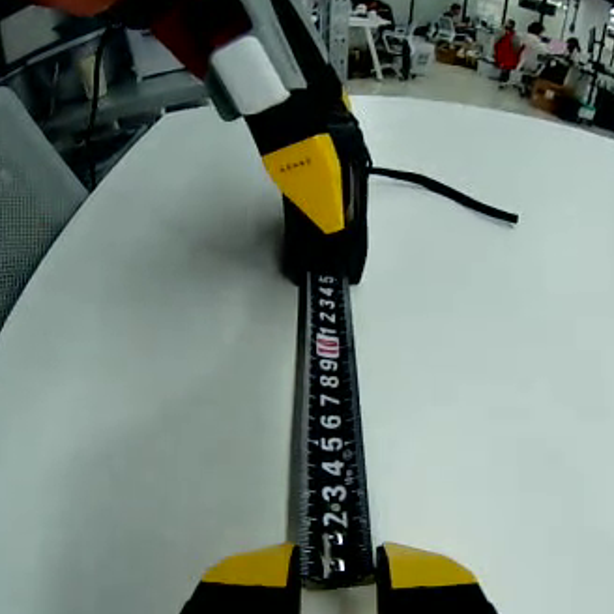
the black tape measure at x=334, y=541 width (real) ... 2cm
